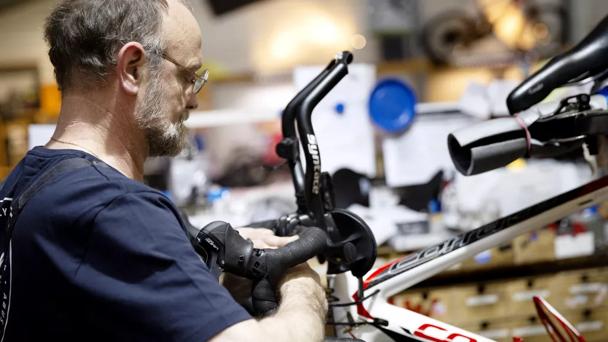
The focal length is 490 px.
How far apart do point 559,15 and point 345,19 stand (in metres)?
2.19

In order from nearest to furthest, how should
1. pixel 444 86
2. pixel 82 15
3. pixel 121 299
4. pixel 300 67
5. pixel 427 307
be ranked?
pixel 121 299 < pixel 82 15 < pixel 427 307 < pixel 300 67 < pixel 444 86

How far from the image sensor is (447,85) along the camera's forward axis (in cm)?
489

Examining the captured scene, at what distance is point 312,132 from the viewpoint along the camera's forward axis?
114 cm

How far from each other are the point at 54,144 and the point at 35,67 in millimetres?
4967

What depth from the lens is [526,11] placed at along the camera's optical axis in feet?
16.3

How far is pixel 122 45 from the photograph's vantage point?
2.95ft

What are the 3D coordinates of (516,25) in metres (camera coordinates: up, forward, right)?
(1.47, 4.95, 2.15)

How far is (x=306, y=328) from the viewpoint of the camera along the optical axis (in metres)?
0.76

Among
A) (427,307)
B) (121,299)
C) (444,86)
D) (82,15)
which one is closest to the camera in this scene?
(121,299)

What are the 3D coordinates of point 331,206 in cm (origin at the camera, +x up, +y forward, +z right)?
(-9, 116, 6)

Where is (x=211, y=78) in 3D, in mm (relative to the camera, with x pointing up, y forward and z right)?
(905, 4750, -899)

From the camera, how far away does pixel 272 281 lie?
88 centimetres

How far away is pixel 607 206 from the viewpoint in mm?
2141

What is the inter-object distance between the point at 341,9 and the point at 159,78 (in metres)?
4.56

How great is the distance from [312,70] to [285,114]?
1.03 meters

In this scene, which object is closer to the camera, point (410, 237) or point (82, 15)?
point (82, 15)

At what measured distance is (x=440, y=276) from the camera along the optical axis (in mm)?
1952

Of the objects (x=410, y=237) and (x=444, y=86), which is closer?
(x=410, y=237)

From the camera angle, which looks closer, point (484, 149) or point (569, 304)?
point (484, 149)

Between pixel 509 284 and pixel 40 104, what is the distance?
4.89m

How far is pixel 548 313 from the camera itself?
1.21m

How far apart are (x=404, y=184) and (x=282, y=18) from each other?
137 inches
